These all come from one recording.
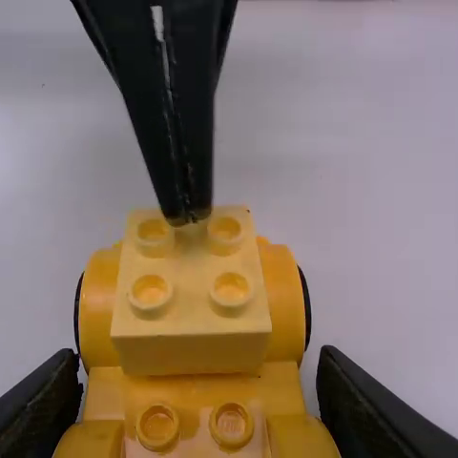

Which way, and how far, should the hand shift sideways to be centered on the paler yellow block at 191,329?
Just about 0.2 cm to the left.
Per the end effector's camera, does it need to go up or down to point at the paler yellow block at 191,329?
Up, as the camera sees it.
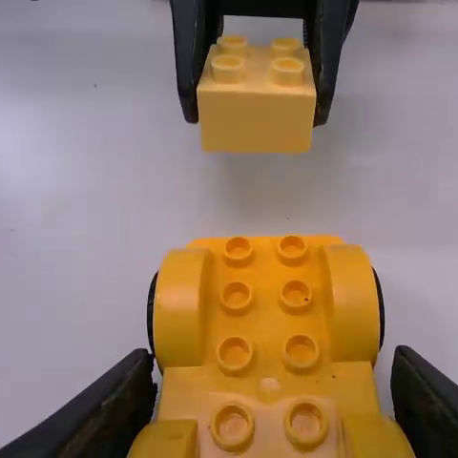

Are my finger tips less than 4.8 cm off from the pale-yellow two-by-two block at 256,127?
No
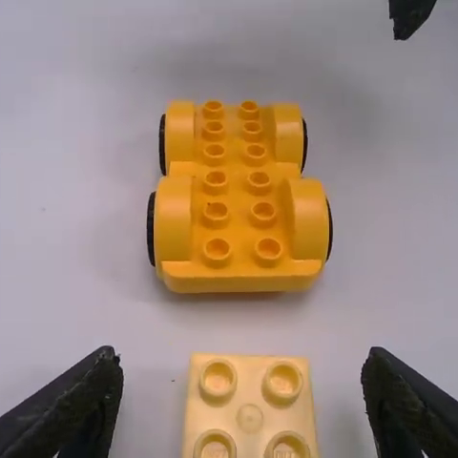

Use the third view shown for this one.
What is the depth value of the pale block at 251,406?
The pale block at 251,406 sits about 9.1 cm away.
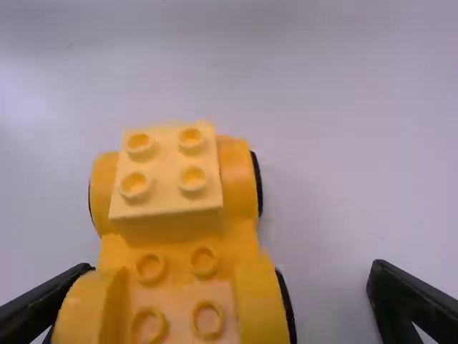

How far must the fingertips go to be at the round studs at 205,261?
Approximately 1.4 cm.
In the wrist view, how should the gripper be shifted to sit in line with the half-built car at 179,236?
Jog 1.7 cm to the left and 1.5 cm up.
